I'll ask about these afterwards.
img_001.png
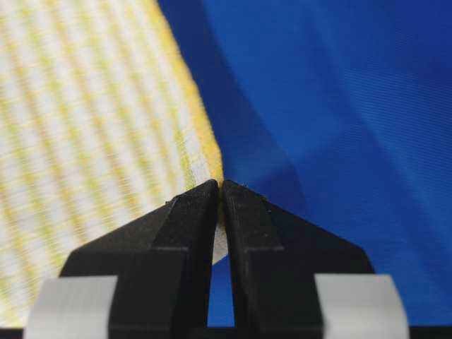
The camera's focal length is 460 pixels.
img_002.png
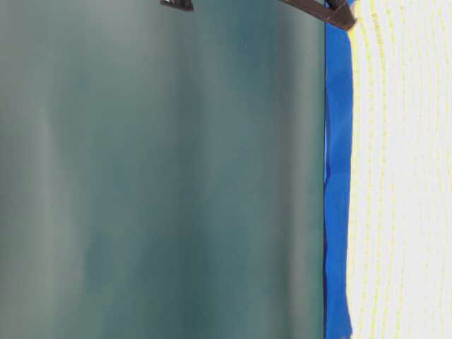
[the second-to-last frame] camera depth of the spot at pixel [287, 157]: 22.3 cm
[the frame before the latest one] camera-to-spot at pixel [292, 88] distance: 23.0 cm
